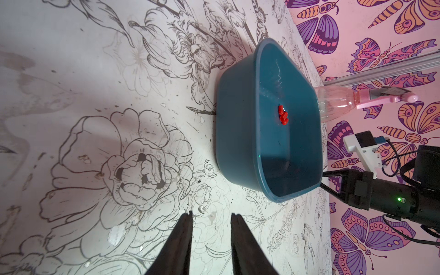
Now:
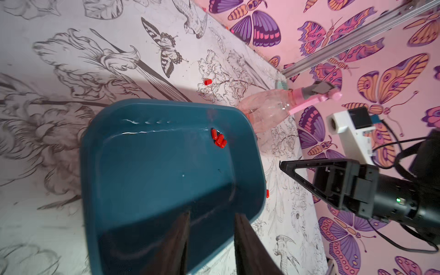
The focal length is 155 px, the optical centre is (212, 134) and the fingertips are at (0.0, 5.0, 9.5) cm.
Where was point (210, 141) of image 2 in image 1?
[276, 115]
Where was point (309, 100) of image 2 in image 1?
[376, 99]
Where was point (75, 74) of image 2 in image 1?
[213, 14]
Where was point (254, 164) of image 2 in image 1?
[312, 145]
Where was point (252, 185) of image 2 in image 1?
[307, 163]
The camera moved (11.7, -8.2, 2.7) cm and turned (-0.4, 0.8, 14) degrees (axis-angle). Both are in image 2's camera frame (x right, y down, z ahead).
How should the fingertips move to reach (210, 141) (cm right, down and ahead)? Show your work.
Same point in image 1: (276, 115)
Lens distortion: small
With the camera's turn undone = (276, 115) rotated by (0.4, -0.8, -14) degrees = (267, 99)
Parallax in x = 267 − 210 = 57 px
Pixels from centre = 267 − 212 = 55 px
Depth = (focal length × move right − pixels from centre × move ahead) ÷ parallax = (155 × 11.7 − 55 × 2.7) ÷ 57 = (1813.5 − 148.5) ÷ 57 = 1665 ÷ 57 = 29.2 cm
Right of the camera = (x − centre x) × depth ÷ focal length = (210 − 212) × 29.2 ÷ 155 = -0.4 cm
Down from the camera = (y − centre y) × depth ÷ focal length = (141 − 134) × 29.2 ÷ 155 = 1.3 cm
Offset = (right, down, depth) − fingertips = (-0.4, 1.3, 29.2) − (0.0, 5.0, 9.5) = (-0.4, -3.7, 19.7) cm
Would the fingertips close on that exact spot? no
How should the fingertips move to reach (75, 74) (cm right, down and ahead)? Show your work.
Same point in image 1: (213, 14)
Lens distortion: small
With the camera's turn undone = (213, 14) rotated by (0.4, -0.8, -14) degrees = (181, 16)
Parallax in x = 181 − 75 = 106 px
Pixels from centre = 181 − 212 = -31 px
Depth = (focal length × move right − pixels from centre × move ahead) ÷ parallax = (155 × 11.7 − (-31) × 2.7) ÷ 106 = (1813.5 − (-83.7)) ÷ 106 = 1897.2 ÷ 106 = 17.9 cm
Right of the camera ≈ -15.8 cm
Down from the camera ≈ -6.6 cm
Offset = (right, down, depth) − fingertips = (-15.8, -6.6, 17.9) − (0.0, 5.0, 9.5) = (-15.8, -11.6, 8.4) cm
Would the fingertips close on that exact spot? no
